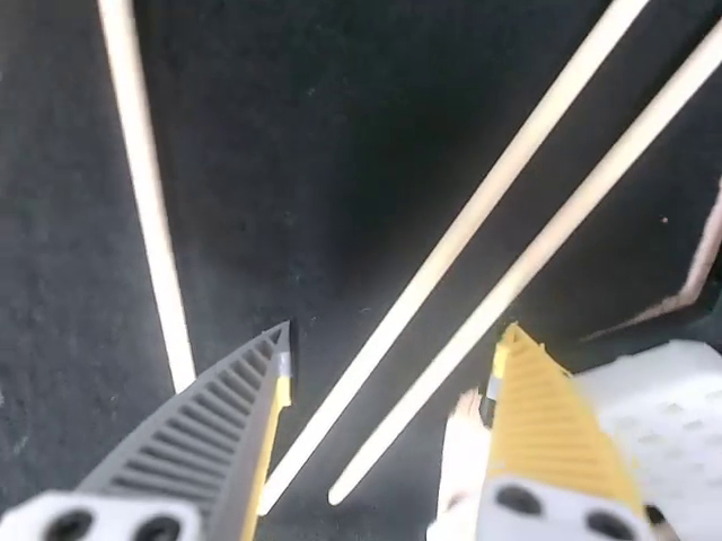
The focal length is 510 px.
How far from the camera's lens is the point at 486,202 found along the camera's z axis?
13.0cm

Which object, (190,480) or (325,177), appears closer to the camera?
(190,480)

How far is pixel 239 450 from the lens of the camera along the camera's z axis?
0.089 metres

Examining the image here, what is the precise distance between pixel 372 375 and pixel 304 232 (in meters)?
0.049

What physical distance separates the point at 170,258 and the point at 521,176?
0.310ft

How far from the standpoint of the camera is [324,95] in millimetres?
122

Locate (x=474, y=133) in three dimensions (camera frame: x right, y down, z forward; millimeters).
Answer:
(30, -31, 123)

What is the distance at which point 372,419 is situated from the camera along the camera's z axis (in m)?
0.159

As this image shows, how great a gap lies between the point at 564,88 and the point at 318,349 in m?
0.092

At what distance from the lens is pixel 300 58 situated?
0.390ft

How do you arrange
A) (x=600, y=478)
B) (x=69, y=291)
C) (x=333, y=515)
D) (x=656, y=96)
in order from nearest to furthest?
1. (x=600, y=478)
2. (x=656, y=96)
3. (x=69, y=291)
4. (x=333, y=515)

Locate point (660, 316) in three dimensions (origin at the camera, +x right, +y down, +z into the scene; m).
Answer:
(0.086, 0.014, 0.142)

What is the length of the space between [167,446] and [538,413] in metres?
0.067

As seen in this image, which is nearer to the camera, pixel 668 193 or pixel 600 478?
pixel 600 478

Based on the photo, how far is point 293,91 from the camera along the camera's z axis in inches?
4.79

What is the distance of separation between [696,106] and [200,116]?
11.8 cm

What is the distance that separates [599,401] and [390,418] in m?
0.059

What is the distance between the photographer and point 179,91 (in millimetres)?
124

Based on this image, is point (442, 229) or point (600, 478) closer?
point (600, 478)

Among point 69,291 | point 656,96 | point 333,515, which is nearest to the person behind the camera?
point 656,96

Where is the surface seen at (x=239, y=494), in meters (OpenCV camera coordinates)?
(-0.018, 0.038, 0.085)

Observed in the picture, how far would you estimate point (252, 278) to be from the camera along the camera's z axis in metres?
0.141

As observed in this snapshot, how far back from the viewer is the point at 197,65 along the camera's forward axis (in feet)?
0.397
